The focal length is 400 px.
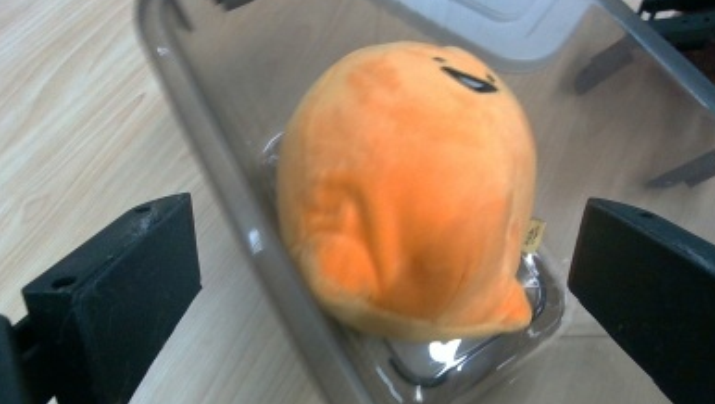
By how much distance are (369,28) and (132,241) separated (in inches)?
11.11

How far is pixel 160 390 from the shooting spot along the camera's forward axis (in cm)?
21.6

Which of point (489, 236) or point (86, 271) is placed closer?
point (86, 271)

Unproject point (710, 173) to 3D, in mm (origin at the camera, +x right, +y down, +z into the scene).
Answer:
(208, -17, 241)

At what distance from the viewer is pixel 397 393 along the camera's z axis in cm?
22.1

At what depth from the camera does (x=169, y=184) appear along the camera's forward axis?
0.259 metres

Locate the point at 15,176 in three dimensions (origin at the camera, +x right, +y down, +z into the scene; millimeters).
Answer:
(-225, -16, 256)

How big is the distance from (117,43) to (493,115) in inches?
11.23

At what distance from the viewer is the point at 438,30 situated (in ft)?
1.022

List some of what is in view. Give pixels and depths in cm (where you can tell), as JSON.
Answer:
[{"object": "orange plush toy", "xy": [408, 178], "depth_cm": 14.7}, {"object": "clear grey plastic container", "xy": [223, 189]}]

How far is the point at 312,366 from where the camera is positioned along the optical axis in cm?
22.4

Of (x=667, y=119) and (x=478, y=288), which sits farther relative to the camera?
(x=667, y=119)

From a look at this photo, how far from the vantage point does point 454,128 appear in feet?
0.495

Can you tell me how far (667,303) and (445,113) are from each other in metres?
0.099

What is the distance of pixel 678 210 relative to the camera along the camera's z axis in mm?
263

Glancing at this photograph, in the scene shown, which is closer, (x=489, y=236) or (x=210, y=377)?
(x=489, y=236)

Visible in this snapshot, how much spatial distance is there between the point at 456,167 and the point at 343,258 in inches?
2.10

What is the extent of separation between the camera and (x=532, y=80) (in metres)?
0.298
